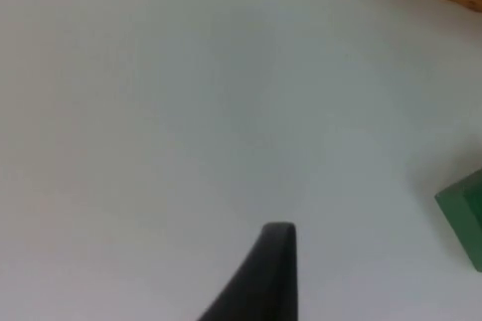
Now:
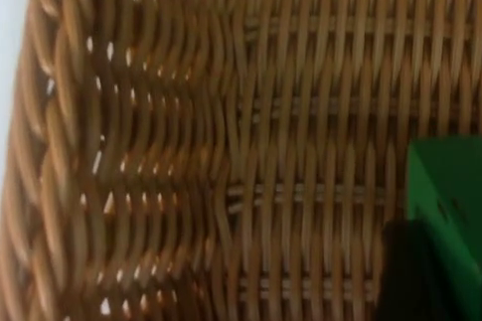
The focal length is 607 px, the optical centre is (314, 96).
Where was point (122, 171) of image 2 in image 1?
out of view
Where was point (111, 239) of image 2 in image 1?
out of view
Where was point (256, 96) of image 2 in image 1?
out of view
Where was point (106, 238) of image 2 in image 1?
out of view
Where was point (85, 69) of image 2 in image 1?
out of view
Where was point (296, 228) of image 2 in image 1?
out of view
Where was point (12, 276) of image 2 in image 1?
out of view
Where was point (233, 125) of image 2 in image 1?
out of view
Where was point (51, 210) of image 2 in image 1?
out of view
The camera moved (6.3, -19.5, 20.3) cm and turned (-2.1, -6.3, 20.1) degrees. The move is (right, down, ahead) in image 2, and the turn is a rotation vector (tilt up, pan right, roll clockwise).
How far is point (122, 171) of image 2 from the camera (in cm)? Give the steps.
Match in image 1: out of view, so can't triangulate
Depth by eye ≈ 13.1 cm
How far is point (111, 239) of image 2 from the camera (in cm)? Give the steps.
Match in image 1: out of view, so can't triangulate
Depth by eye ≈ 12.9 cm
